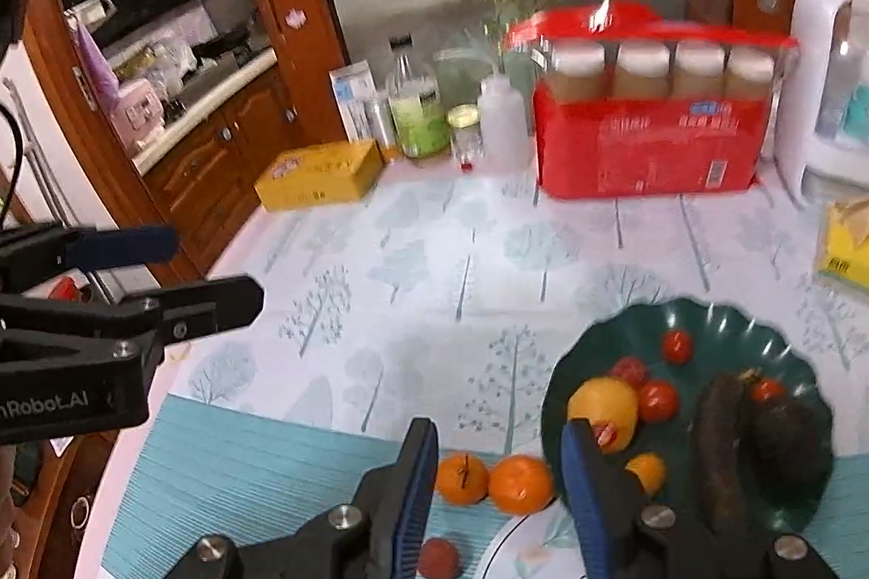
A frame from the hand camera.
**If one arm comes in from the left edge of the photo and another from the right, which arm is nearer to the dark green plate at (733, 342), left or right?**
Right

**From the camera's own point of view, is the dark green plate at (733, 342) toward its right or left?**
Right

